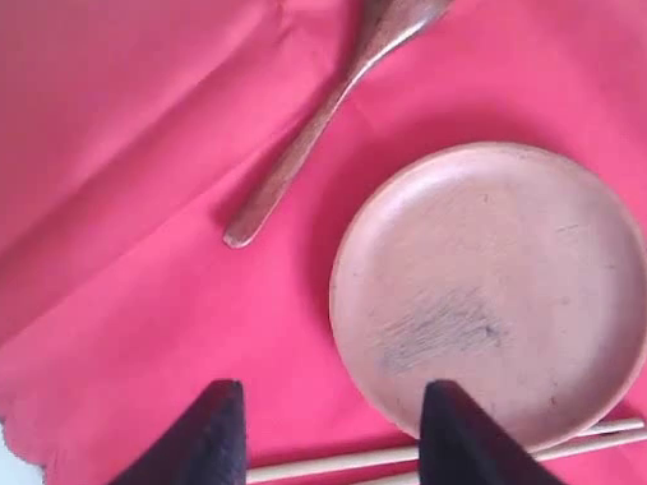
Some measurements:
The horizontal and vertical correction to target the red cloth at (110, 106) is one hundred eleven millimetres to the left and thirty millimetres up.
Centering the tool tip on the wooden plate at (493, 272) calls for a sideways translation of seventy-nine millimetres to the right.
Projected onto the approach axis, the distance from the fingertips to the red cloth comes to two hundred twenty-seven millimetres.
